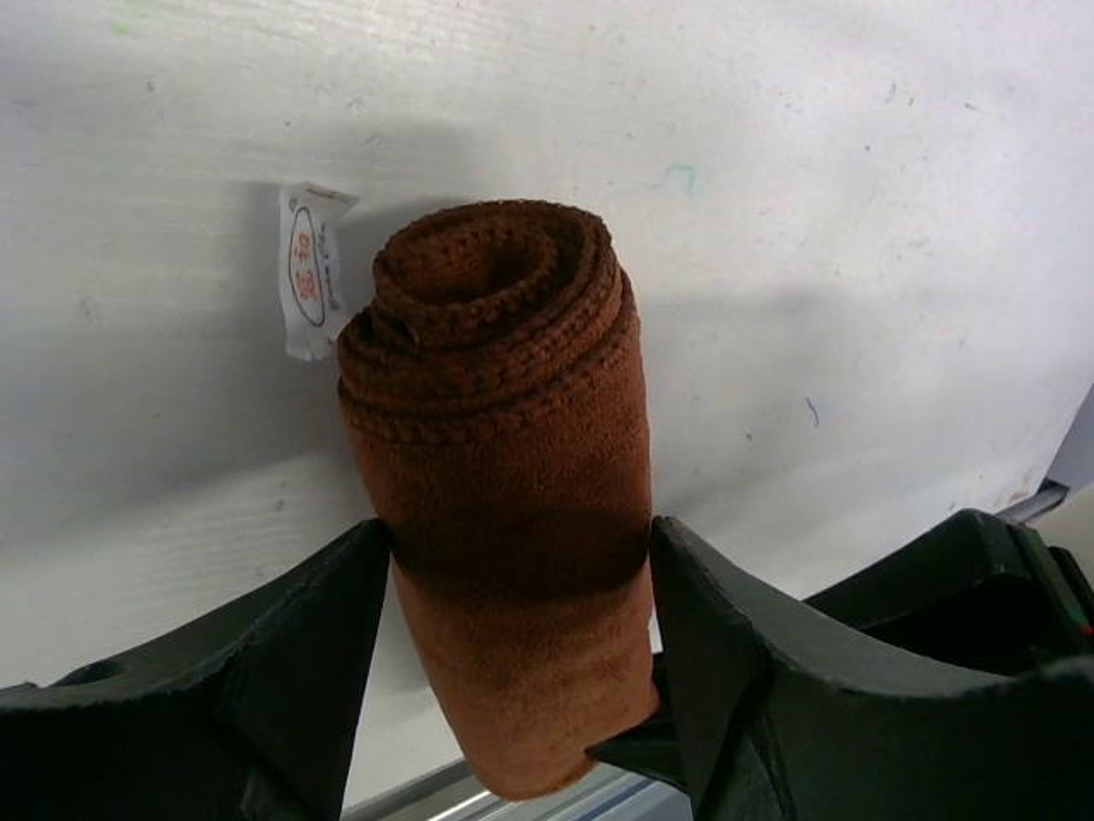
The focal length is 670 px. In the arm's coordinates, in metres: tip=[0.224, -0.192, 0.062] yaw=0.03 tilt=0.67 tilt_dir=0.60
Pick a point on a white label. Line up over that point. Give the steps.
White label: at (310, 269)
Where the gripper would land: (521, 526)
Offset right in the image ≈ -0.024 m
Offset up in the image ≈ 0.049 m
Image right, in the arm's axes = (cos(yaw), sin(yaw)) = (cos(0.03), sin(0.03)) = (1.000, 0.030)
Image up, in the arm's axes = (-sin(yaw), cos(yaw)) = (-0.030, 1.000)
Move = offset right × image right + offset up × image up = -0.024 × (1.000, 0.030) + 0.049 × (-0.030, 1.000) = (-0.025, 0.048) m
New position = tip + move = (0.224, -0.192) + (-0.025, 0.048) = (0.199, -0.144) m
Distance to move = √((-0.025)² + 0.048²) = 0.054 m
Lined up before moving (within 0.02 m)? 0.054 ≥ 0.02, so no
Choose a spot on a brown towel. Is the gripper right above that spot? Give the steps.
Brown towel: at (491, 392)
Where the gripper would land: (521, 526)
Offset right in the image ≈ -0.012 m
Offset up in the image ≈ 0.040 m
Image right, in the arm's axes = (cos(yaw), sin(yaw)) = (cos(0.03), sin(0.03)) = (1.000, 0.030)
Image up, in the arm's axes = (-sin(yaw), cos(yaw)) = (-0.030, 1.000)
Move = offset right × image right + offset up × image up = -0.012 × (1.000, 0.030) + 0.040 × (-0.030, 1.000) = (-0.013, 0.040) m
New position = tip + move = (0.224, -0.192) + (-0.013, 0.040) = (0.211, -0.152) m
Distance to move = √((-0.013)² + 0.040²) = 0.042 m
Lined up (within 0.02 m)? 0.042 ≥ 0.02, so no
